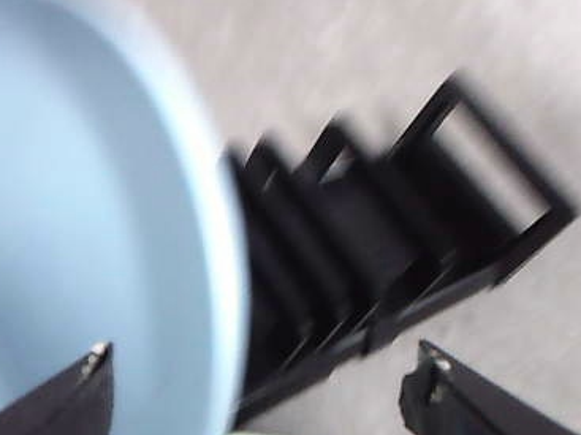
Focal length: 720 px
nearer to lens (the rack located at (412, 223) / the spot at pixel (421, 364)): spot at pixel (421, 364)
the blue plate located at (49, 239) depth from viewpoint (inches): 10.9
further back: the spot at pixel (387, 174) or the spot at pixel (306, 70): spot at pixel (306, 70)
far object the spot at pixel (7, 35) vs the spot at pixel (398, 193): spot at pixel (398, 193)
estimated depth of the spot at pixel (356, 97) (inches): 22.1
